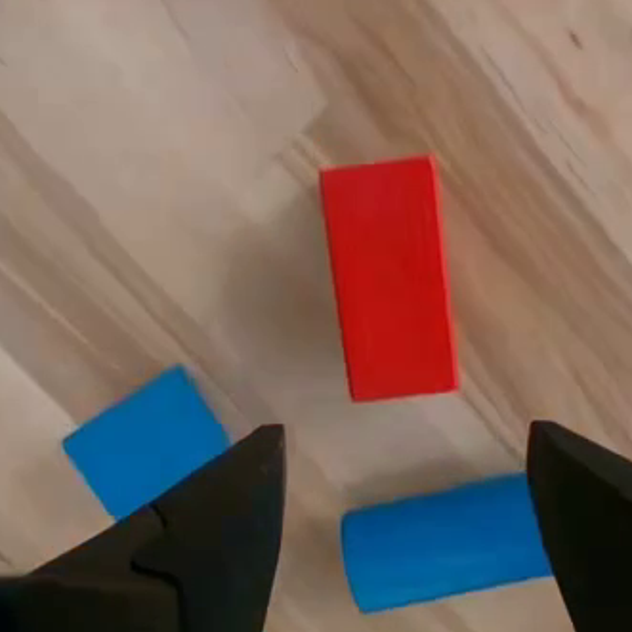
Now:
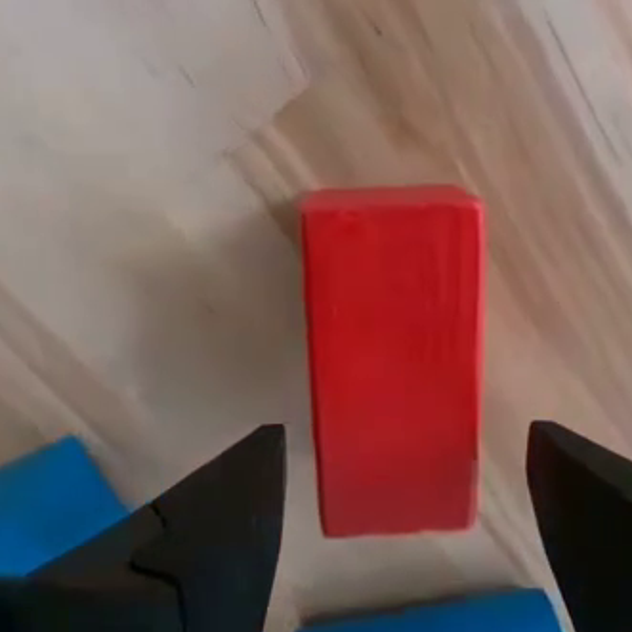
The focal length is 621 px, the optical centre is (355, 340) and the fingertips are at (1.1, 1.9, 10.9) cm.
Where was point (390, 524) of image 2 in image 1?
[399, 390]
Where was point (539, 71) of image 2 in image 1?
[479, 79]
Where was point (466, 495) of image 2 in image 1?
[451, 367]
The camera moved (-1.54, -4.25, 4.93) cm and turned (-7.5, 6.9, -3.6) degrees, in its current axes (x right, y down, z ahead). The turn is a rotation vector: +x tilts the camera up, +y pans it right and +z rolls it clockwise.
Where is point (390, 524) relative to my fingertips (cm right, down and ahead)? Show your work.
In image 1: (399, 390)
Lens distortion: small
With the camera's turn undone = (399, 390) rotated by (7.5, -6.9, 3.6) degrees = (323, 309)
Shift in y = 309 - 524 = -215 px
Pixels from centre = 309 - 340 = -31 px
Depth = (focal length · move down - pixels from centre · move ahead) / shift = (621 · (-4.25) - (-31) · 4.93) / (-215) = (-2639.25 - (-152.83)) / (-215) = -2486.42 / (-215) = 11.6 cm
Right of the camera = (x - centre x) · depth / focal length = (390 - 355) · 11.6 / 621 = 0.7 cm
Down from the camera = (y - centre y) · depth / focal length = (524 - 340) · 11.6 / 621 = 3.4 cm
From the fingertips = (right, down, depth) - fingertips = (0.7, 3.4, 11.6) - (1.1, 1.9, 10.9) = (-0.4, 1.5, 0.7) cm
Between the fingers? maybe
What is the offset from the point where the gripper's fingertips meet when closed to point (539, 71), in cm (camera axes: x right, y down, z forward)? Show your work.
In image 1: (479, 79)
Lens distortion: small
With the camera's turn undone = (479, 79) rotated by (7.5, -6.9, 3.6) degrees = (428, -10)
Shift in x = 428 - 539 = -111 px
Pixels from centre = 428 - 355 = 73 px
Depth = (focal length · move right - pixels from centre · move ahead) / shift = (621 · (-1.54) - 73 · 4.93) / (-111) = (-956.34 - 359.89) / (-111) = -1316.23 / (-111) = 11.9 cm
Right of the camera = (x - centre x) · depth / focal length = (539 - 355) · 11.9 / 621 = 3.5 cm
Down from the camera = (y - centre y) · depth / focal length = (71 - 340) · 11.9 / 621 = -5.2 cm
From the fingertips = (right, down, depth) - fingertips = (3.5, -5.2, 11.9) - (1.1, 1.9, 10.9) = (2.4, -7.1, 1.0) cm
Between the fingers? no
